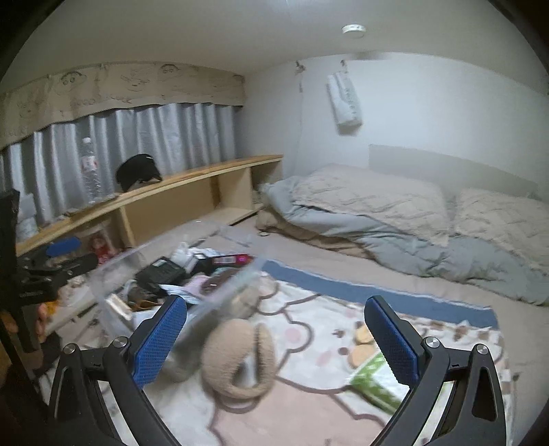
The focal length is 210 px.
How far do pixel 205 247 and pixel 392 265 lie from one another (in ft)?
2.06

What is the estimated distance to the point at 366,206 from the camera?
0.76 m

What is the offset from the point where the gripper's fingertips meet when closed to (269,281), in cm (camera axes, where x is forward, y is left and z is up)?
(50.1, 2.2, -10.0)

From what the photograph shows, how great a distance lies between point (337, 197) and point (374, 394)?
713 mm

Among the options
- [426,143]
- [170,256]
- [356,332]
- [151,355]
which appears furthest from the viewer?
[426,143]

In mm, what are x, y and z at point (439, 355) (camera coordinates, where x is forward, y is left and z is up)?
(52, -61, -45)

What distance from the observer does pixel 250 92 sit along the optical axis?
1231mm

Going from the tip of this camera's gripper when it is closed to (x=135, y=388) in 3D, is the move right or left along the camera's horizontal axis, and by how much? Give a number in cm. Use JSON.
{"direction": "left", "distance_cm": 4.6}

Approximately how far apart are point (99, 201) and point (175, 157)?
59.9cm

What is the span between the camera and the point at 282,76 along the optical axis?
107.3 cm

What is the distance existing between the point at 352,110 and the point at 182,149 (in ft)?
3.02

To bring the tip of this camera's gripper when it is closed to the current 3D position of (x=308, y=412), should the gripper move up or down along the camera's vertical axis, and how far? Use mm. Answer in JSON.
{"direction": "down", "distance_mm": 275}

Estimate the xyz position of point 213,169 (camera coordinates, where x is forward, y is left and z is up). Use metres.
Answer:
(0.885, 0.278, 0.298)

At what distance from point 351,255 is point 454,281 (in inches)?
16.93

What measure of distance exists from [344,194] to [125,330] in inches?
32.91

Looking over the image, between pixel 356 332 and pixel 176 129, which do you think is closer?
pixel 356 332

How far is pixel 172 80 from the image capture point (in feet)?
2.63

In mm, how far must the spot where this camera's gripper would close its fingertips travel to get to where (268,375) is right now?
279

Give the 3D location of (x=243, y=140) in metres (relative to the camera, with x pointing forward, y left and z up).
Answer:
(1.425, 0.237, 0.701)

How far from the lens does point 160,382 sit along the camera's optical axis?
1.040ft

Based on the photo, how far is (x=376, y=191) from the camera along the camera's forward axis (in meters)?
0.78

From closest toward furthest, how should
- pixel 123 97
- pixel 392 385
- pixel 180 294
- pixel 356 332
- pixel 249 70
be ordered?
pixel 392 385 → pixel 180 294 → pixel 356 332 → pixel 123 97 → pixel 249 70

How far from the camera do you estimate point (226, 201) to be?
1256 mm

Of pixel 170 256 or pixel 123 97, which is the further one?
pixel 123 97

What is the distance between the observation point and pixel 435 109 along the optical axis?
0.71 metres

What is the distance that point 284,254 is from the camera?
32.37 inches

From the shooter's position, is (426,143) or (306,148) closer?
(426,143)
